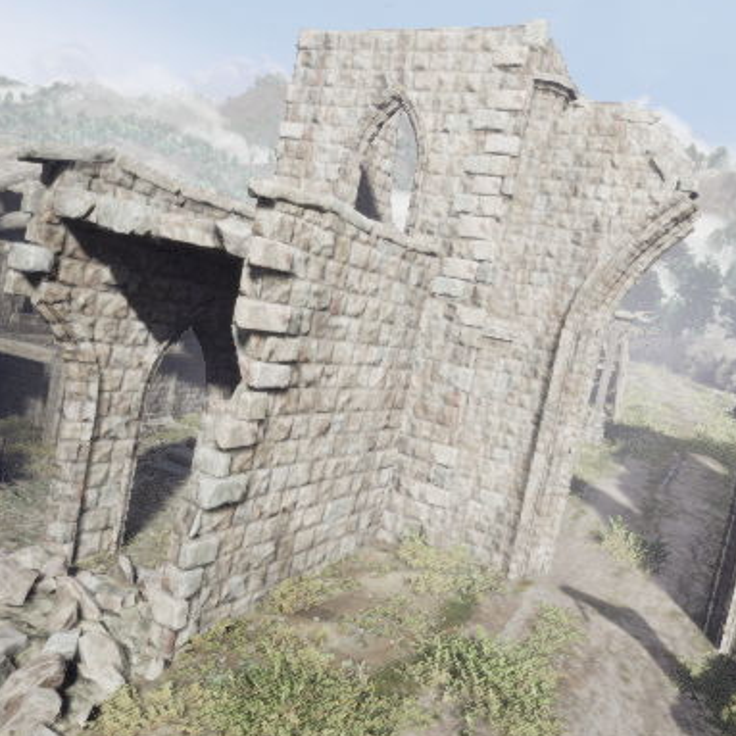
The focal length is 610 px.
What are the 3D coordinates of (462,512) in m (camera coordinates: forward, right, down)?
(12.40, 1.98, 2.94)

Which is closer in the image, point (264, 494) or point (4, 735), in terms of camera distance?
point (4, 735)

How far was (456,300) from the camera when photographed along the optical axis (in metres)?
12.3

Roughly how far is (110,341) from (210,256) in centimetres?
246

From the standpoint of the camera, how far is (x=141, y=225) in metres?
9.18

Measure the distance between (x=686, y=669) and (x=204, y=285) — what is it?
10.6 meters

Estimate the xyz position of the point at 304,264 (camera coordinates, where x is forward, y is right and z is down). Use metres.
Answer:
(9.34, -0.88, -1.55)

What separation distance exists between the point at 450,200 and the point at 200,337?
5646mm

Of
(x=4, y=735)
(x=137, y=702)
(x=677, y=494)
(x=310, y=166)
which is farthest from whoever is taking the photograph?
(x=677, y=494)

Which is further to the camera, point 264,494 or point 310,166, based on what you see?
point 310,166

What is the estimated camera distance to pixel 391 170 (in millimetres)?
18022

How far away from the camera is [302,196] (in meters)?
8.97

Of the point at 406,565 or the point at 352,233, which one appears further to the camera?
the point at 406,565

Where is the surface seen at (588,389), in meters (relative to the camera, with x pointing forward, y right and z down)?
(11.50, 4.34, 0.40)

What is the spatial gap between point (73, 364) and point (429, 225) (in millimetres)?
6954

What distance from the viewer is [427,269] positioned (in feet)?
40.7

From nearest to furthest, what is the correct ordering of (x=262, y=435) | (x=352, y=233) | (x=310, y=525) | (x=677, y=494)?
1. (x=262, y=435)
2. (x=352, y=233)
3. (x=310, y=525)
4. (x=677, y=494)

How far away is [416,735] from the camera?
7533mm

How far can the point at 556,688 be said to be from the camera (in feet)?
28.2

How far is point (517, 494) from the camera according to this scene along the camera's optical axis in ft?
39.2

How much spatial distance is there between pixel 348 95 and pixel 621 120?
237 inches

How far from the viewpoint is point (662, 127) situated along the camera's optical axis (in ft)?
35.7

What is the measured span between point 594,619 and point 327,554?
4.99 metres
